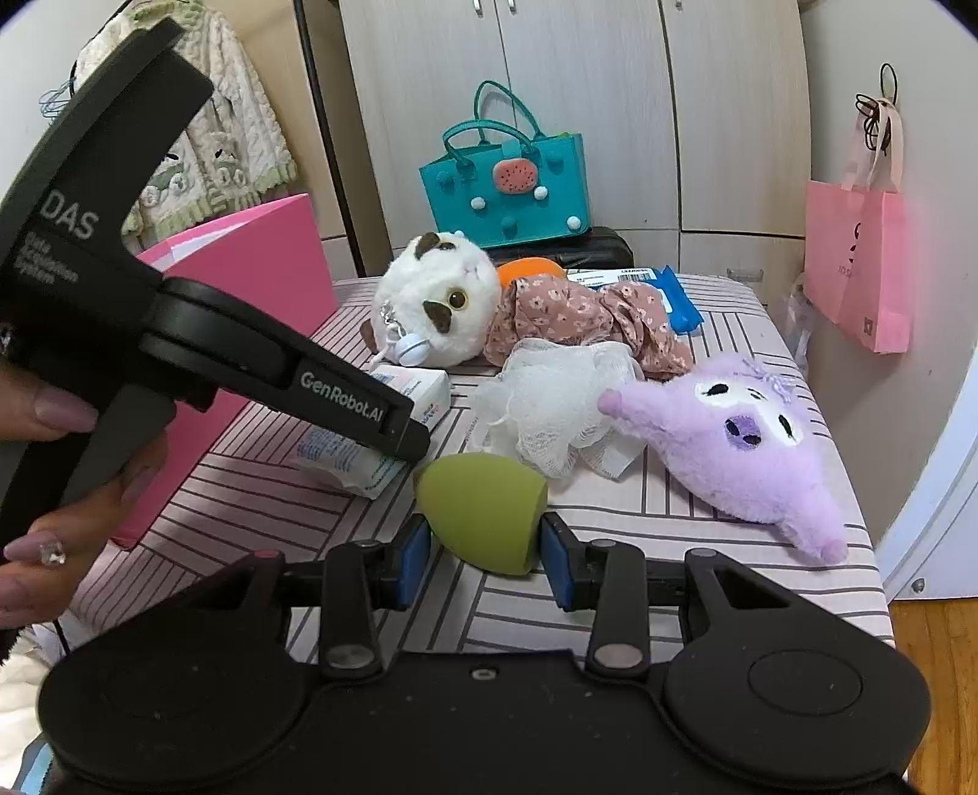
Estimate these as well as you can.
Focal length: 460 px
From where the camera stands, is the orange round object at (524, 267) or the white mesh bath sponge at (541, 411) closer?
the white mesh bath sponge
